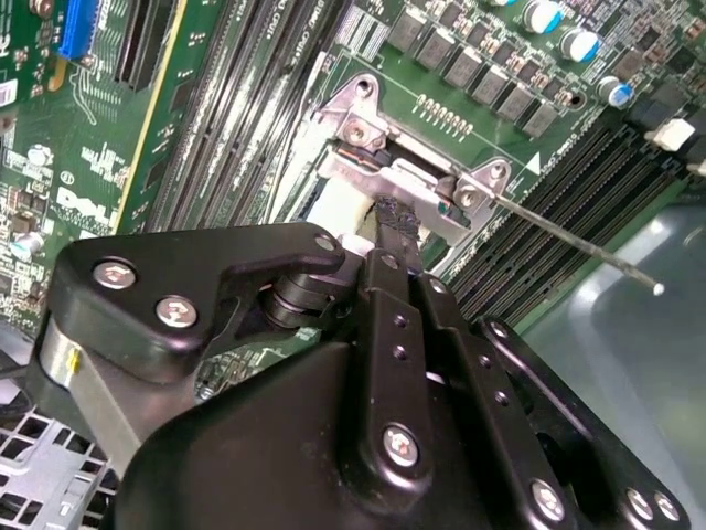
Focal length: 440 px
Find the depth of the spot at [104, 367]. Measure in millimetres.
68 millimetres.
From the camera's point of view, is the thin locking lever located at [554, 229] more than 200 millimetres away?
no
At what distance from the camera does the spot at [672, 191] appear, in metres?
Estimated at 0.157 metres.
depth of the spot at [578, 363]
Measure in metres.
Somewhere near 0.170 metres.
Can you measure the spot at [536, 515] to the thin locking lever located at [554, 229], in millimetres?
About 85 millimetres.
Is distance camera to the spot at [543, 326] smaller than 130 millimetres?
no
